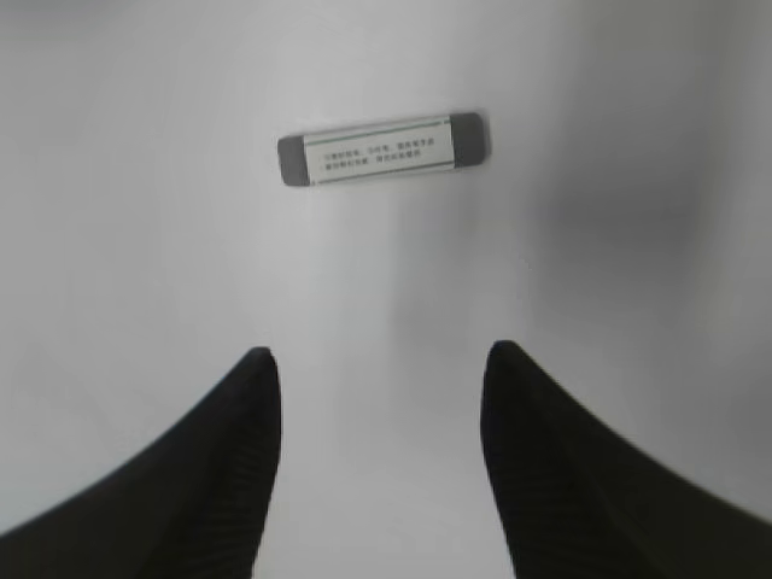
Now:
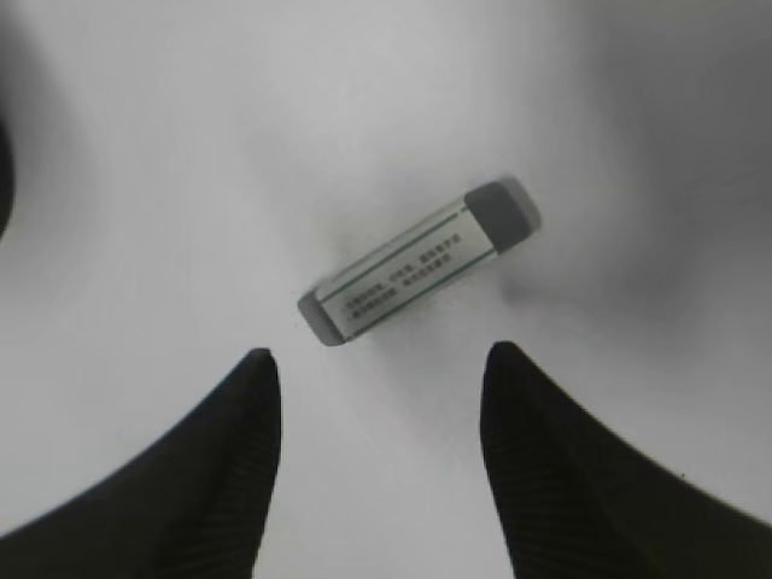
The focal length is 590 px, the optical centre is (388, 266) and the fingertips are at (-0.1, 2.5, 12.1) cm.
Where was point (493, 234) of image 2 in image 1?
[458, 150]
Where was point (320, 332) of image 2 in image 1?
[290, 169]
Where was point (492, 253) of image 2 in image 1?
[452, 164]
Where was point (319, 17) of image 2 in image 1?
out of view
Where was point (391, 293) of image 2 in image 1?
[363, 161]
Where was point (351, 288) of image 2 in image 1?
[333, 144]
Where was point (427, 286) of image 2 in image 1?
[395, 168]
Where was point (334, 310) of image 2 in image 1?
[312, 156]
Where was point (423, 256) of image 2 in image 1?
[400, 144]
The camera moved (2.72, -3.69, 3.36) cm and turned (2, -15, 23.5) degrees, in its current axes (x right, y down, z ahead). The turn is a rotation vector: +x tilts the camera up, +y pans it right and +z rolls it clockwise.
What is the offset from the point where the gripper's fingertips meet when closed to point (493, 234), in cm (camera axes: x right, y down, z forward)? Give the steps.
Same point in image 1: (458, 150)
Lens distortion: small
With the camera's turn undone = (458, 150) rotated by (-2, 15, -23.5) degrees = (565, 113)
Parallax in y = 113 - 234 = -121 px
Pixels from centre = 113 - 266 = -153 px
Depth = (focal length × move down - pixels from centre × move ahead) / parallax = (590 × (-3.69) - (-153) × 3.36) / (-121) = (-2177.1 - (-514.08)) / (-121) = -1663.02 / (-121) = 13.7 cm
Right of the camera = (x - centre x) × depth / focal length = (493 - 388) × 13.7 / 590 = 2.4 cm
Down from the camera = (y - centre y) × depth / focal length = (234 - 266) × 13.7 / 590 = -0.7 cm
From the fingertips = (right, down, depth) - fingertips = (2.4, -0.7, 13.7) - (-0.1, 2.5, 12.1) = (2.5, -3.2, 1.6) cm
Between the fingers? no
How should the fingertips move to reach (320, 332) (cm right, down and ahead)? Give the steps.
Same point in image 1: (290, 169)
Lens distortion: small
With the camera's turn undone = (290, 169) rotated by (-2, 15, -23.5) degrees = (416, 206)
Parallax in y = 206 - 332 = -126 px
Pixels from centre = 206 - 266 = -60 px
Depth = (focal length × move down - pixels from centre × move ahead) / parallax = (590 × (-3.69) - (-60) × 3.36) / (-126) = (-2177.1 - (-201.6)) / (-126) = -1975.5 / (-126) = 15.7 cm
Right of the camera = (x - centre x) × depth / focal length = (320 - 388) × 15.7 / 590 = -1.8 cm
Down from the camera = (y - centre y) × depth / focal length = (332 - 266) × 15.7 / 590 = 1.8 cm
From the fingertips = (right, down, depth) - fingertips = (-1.8, 1.8, 15.7) - (-0.1, 2.5, 12.1) = (-1.7, -0.7, 3.6) cm
Between the fingers? no
